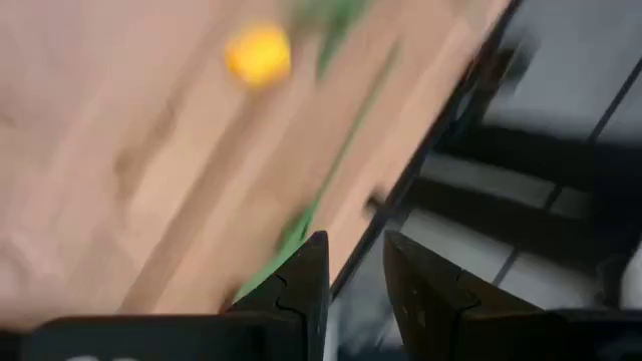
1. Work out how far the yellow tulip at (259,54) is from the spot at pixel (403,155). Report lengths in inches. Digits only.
7.6
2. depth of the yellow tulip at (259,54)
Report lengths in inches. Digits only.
9.6
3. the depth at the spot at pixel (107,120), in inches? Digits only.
9.5
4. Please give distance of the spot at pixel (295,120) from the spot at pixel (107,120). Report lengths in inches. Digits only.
5.8
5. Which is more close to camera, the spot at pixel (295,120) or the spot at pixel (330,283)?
spot at pixel (295,120)
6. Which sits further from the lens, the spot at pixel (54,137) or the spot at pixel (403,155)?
spot at pixel (403,155)
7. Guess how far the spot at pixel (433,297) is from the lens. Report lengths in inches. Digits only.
2.6
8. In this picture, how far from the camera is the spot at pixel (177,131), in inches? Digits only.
10.3
